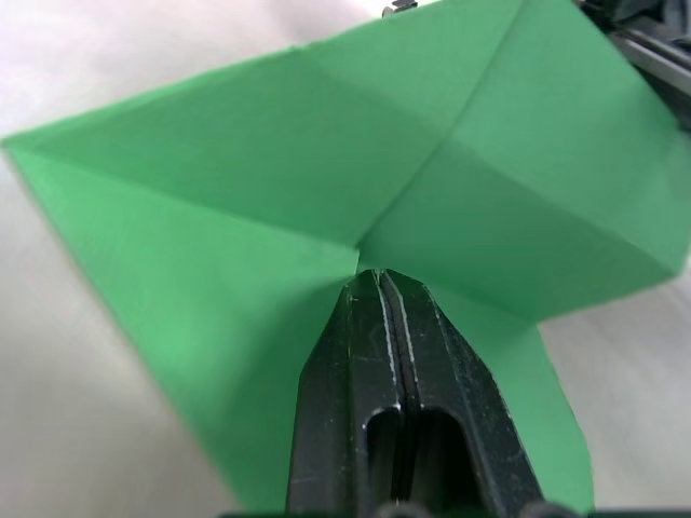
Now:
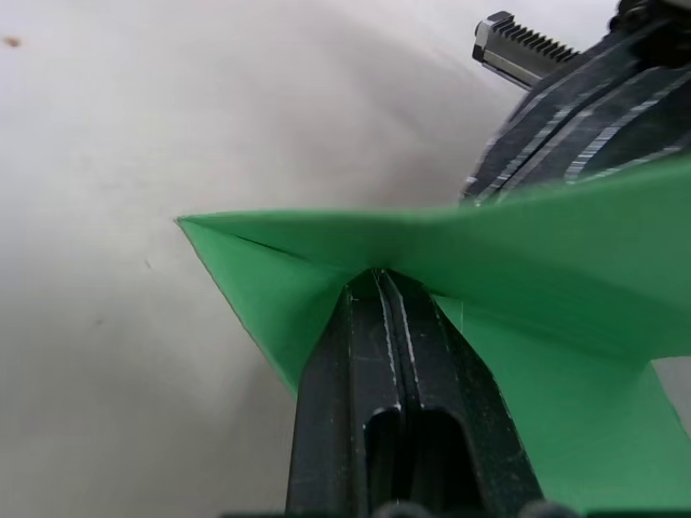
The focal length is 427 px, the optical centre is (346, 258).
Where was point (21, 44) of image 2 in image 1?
out of view
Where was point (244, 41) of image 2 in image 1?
out of view
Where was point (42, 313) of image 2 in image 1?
out of view
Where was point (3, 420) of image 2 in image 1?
out of view
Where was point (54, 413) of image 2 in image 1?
out of view
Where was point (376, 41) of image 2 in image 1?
out of view
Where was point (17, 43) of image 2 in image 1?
out of view
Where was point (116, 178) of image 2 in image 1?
out of view
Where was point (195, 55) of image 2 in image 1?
out of view
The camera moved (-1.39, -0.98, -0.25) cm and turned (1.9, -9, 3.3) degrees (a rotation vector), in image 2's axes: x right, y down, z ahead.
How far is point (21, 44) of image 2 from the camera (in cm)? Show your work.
In image 1: out of view, so can't triangulate
Estimated depth ≈ 11.3 cm
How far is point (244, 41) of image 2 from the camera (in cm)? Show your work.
In image 1: out of view, so can't triangulate
Estimated depth ≈ 14.7 cm
